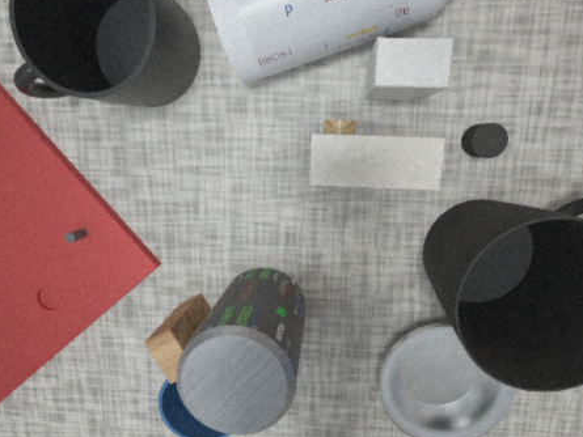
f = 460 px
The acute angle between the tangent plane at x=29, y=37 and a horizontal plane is 90 deg.
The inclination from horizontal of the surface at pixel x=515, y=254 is 0 deg.
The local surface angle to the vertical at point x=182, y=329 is 0 deg.
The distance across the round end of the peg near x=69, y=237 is 0.8 cm.
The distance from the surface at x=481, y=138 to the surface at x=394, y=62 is 8.8 cm.
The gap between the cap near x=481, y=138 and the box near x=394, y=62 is 3.7 cm.
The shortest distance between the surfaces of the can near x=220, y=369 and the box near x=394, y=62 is 13.9 cm.
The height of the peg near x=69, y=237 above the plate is 1.8 cm.
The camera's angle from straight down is 10 deg.
